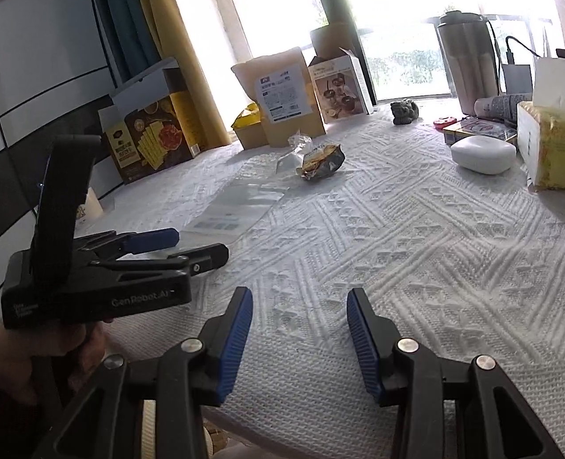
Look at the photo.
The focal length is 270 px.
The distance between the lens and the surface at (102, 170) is 89 cm.
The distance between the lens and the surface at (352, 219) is 20 cm.
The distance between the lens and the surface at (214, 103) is 78 cm.
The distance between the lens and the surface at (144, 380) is 7 cm.
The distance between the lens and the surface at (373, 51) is 174 cm.
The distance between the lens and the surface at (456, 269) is 12 cm.
